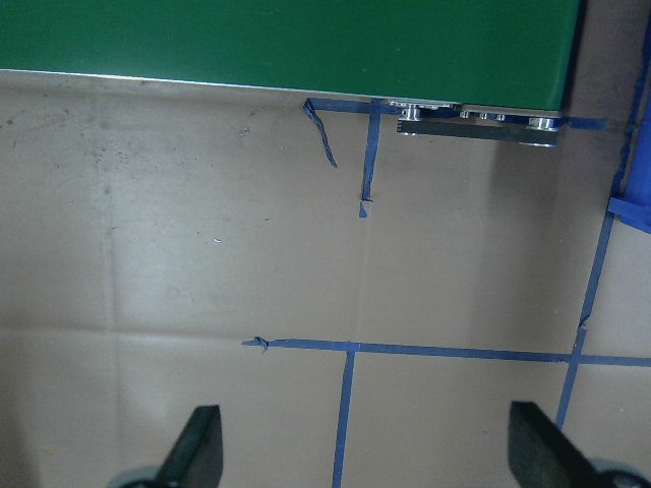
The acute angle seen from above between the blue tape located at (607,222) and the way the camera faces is 7°.
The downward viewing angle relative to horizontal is 74°.
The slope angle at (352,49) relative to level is 2°.
